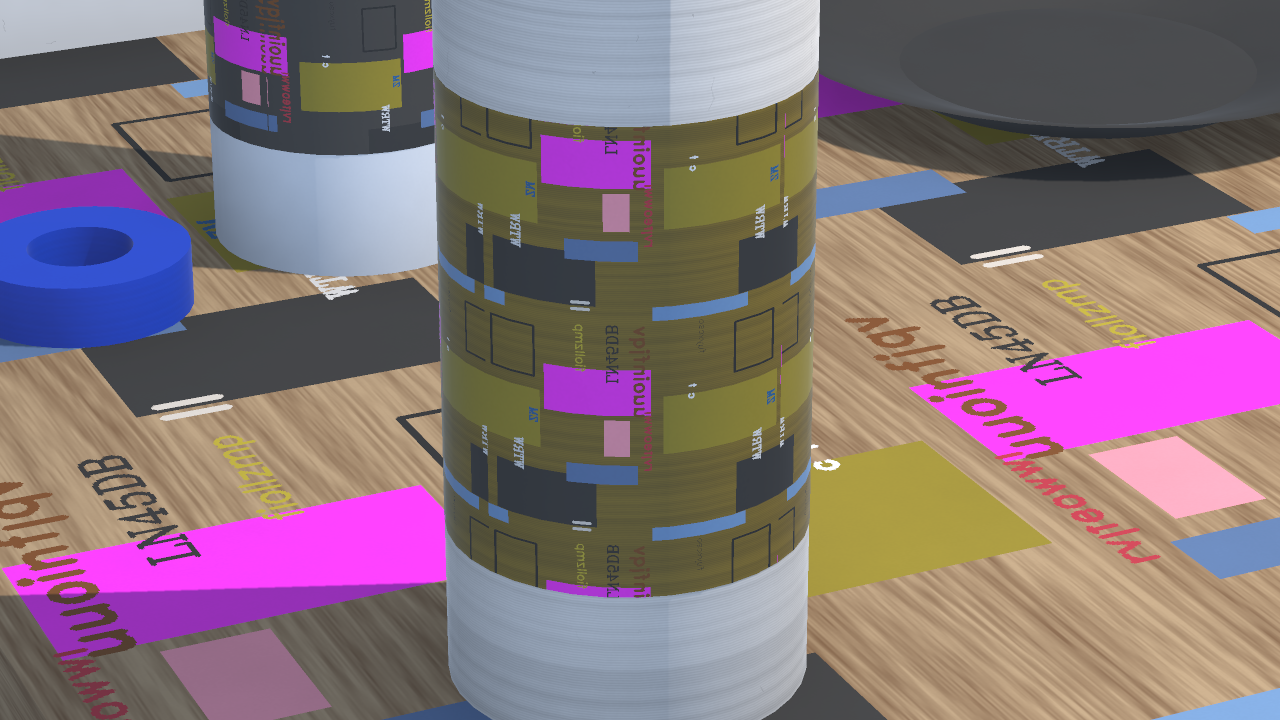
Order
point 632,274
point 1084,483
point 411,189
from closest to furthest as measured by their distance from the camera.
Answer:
point 632,274
point 1084,483
point 411,189

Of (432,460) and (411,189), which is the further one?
(411,189)

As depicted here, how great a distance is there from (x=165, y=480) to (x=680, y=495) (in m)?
0.210

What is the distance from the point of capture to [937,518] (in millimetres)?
946

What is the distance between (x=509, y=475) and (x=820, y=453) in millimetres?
185

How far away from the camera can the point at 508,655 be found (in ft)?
2.742

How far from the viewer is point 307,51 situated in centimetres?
107.2

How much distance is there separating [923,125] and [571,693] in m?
0.440

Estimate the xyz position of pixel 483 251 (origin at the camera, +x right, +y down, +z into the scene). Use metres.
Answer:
(-0.035, -0.024, 0.798)

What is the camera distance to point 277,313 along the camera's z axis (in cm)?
107.4

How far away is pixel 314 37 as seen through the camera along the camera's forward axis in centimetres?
106.9

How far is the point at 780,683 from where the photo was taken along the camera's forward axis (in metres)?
0.850

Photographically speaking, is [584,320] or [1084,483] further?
[1084,483]

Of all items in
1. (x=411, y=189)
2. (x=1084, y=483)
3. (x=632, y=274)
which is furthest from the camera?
(x=411, y=189)

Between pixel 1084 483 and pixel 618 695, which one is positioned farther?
pixel 1084 483

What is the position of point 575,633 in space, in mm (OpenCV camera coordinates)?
(-15, 63, 824)

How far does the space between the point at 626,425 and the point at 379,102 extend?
0.995 ft

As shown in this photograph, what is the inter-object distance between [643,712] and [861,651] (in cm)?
7.3

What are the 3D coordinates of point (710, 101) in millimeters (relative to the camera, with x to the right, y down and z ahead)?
(15, -56, 774)

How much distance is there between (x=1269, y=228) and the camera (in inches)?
44.75

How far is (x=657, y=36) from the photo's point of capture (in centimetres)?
76.4

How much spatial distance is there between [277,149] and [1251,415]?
1.004ft

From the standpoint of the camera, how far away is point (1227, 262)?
111.0 cm
